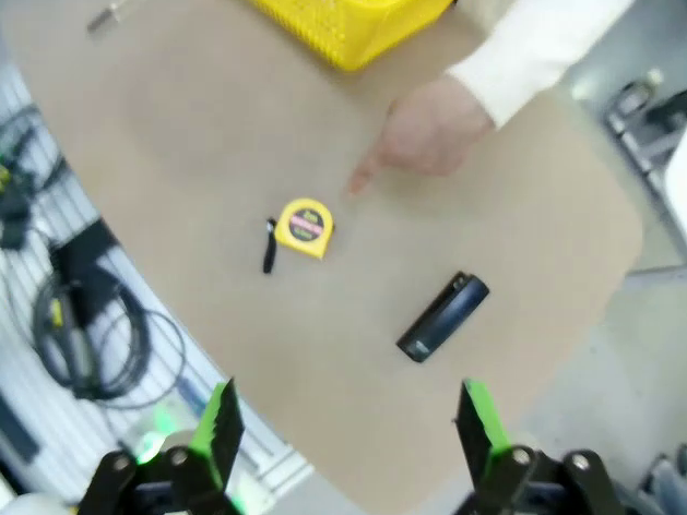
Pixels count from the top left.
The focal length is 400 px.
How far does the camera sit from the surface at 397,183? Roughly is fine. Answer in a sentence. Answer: The surface at 397,183 appears at a camera distance of 470mm.
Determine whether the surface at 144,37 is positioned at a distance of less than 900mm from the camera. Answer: yes
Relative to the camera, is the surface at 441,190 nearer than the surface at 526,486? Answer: no
